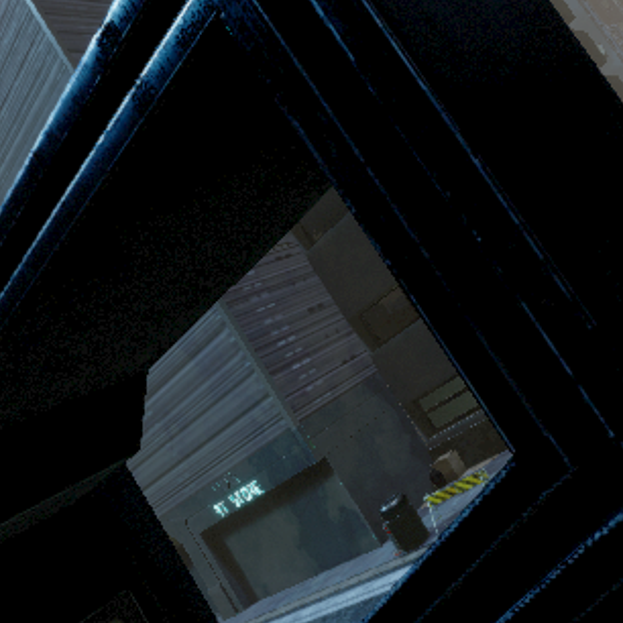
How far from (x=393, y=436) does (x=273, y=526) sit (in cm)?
340

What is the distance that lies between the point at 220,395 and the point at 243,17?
1434cm

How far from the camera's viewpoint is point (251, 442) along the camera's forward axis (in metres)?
15.1

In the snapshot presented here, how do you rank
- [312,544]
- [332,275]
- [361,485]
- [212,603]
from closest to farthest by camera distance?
[361,485] → [312,544] → [332,275] → [212,603]

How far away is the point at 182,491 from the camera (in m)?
17.4

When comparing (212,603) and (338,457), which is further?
(212,603)

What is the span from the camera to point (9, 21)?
16.4 m

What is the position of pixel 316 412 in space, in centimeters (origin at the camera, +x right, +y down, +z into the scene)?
(24, 213, 1440)

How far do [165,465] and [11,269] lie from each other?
16.0 m

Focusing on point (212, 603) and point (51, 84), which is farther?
point (212, 603)

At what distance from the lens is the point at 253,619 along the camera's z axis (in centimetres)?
1560

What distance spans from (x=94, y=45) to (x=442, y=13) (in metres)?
0.79

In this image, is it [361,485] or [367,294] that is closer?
[361,485]

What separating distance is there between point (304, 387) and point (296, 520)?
307 cm

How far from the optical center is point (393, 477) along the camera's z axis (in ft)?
48.3

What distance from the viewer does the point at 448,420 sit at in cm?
1571

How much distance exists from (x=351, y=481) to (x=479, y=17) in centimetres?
1337

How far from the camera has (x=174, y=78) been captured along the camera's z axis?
1.40 m

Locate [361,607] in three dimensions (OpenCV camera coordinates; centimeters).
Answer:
(92, 477, 1095)

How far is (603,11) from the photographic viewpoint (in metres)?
65.4

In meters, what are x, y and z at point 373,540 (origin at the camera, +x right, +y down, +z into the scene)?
(1.40, 4.69, 13.80)

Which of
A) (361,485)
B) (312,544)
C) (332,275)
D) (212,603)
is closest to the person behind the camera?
(361,485)

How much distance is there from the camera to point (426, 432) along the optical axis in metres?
15.9
